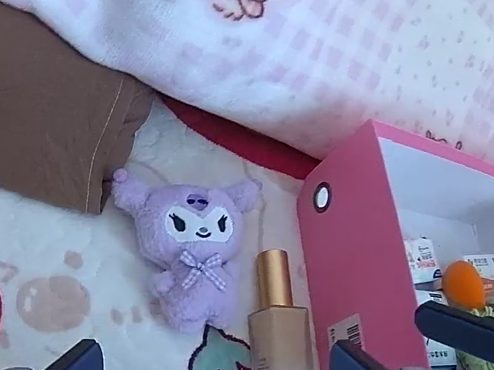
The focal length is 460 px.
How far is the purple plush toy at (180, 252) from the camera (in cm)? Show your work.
Actual size ~ 9.7 cm
Opposite edges: (175, 328), (186, 185)
Apparent size = sqrt((186 - 175)**2 + (328 - 185)**2) = 143 px
Depth = focal length * actual size / apparent size = 460 * 9.7 / 143 = 31.2 cm
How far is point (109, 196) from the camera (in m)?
0.33
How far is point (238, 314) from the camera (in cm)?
33.3
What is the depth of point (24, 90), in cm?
25.7
